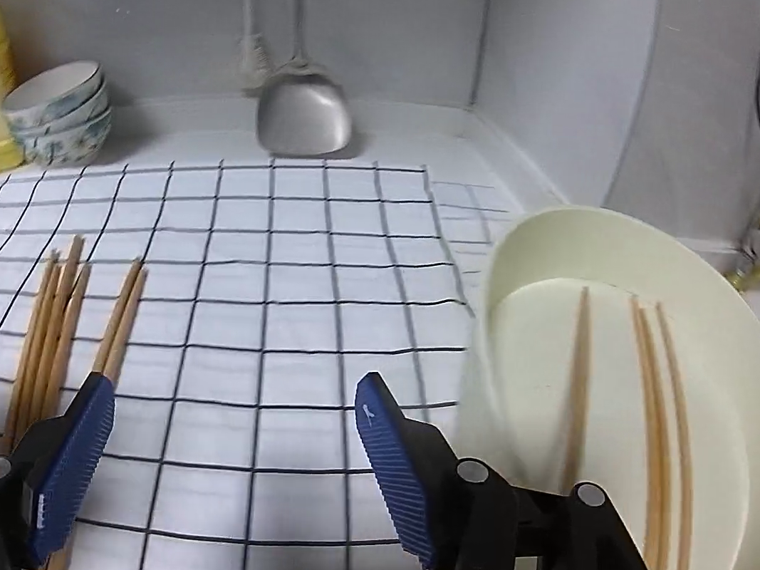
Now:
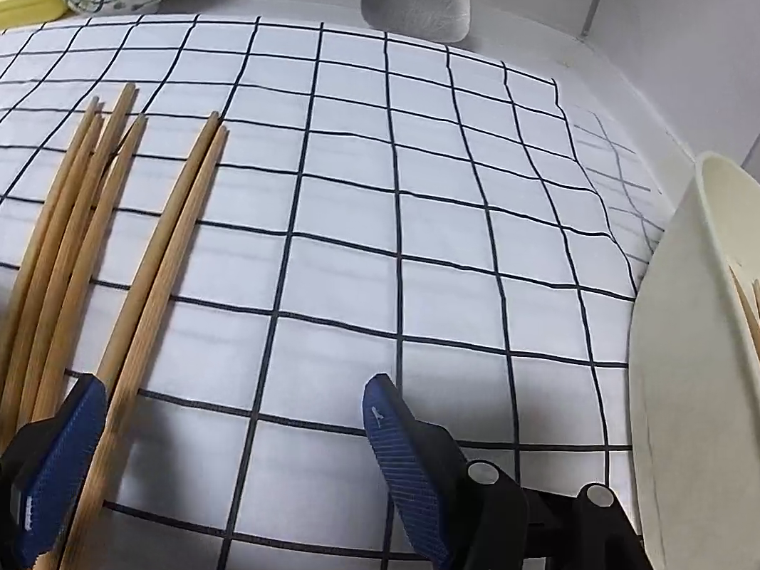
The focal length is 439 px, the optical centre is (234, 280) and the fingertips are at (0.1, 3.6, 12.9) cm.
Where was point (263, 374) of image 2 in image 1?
[167, 437]
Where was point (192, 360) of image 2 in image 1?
[126, 432]
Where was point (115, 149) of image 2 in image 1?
[69, 292]
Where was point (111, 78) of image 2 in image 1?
[64, 229]
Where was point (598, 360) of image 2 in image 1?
[430, 403]
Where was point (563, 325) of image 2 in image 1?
[398, 381]
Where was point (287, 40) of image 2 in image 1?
[194, 182]
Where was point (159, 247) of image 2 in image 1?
[101, 362]
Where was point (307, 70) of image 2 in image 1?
[208, 208]
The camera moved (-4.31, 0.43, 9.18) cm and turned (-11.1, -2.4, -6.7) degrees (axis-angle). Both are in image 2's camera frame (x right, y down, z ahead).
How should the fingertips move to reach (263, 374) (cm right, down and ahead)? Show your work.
Match in image 1: (167, 437)
Lens distortion: too large to triangulate
Depth ≈ 14.3 cm
Right of the camera = (x - centre x) · depth / focal length = (263 - 234) · 14.3 / 439 = 0.9 cm
Down from the camera = (y - centre y) · depth / focal length = (374 - 280) · 14.3 / 439 = 3.1 cm
From the fingertips = (right, down, depth) - fingertips = (0.9, 3.1, 14.3) - (0.1, 3.6, 12.9) = (0.8, -0.5, 1.4) cm
Between the fingers? maybe
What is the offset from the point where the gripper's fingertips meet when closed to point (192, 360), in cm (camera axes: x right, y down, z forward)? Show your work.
Match in image 1: (126, 432)
Lens distortion: too large to triangulate
Depth ≈ 14.7 cm
Right of the camera = (x - centre x) · depth / focal length = (192 - 234) · 14.7 / 439 = -1.4 cm
Down from the camera = (y - centre y) · depth / focal length = (360 - 280) · 14.7 / 439 = 2.7 cm
From the fingertips = (right, down, depth) - fingertips = (-1.4, 2.7, 14.7) - (0.1, 3.6, 12.9) = (-1.5, -0.9, 1.8) cm
Between the fingers? no
